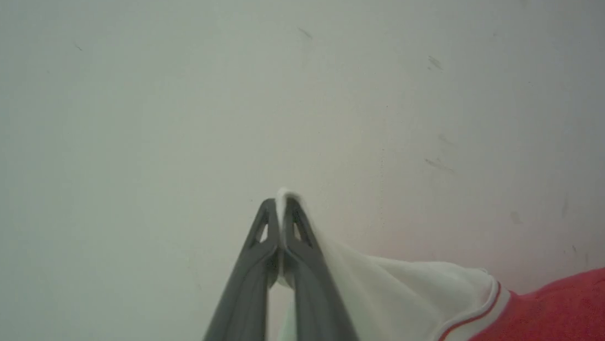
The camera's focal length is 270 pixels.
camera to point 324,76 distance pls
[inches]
I'd estimate 8.9 inches.
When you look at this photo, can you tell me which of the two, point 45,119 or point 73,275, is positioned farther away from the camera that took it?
Point 45,119.
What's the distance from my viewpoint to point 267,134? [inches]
It's roughly 8.6 inches from the lens.
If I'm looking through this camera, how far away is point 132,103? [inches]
Maybe 9.5 inches.
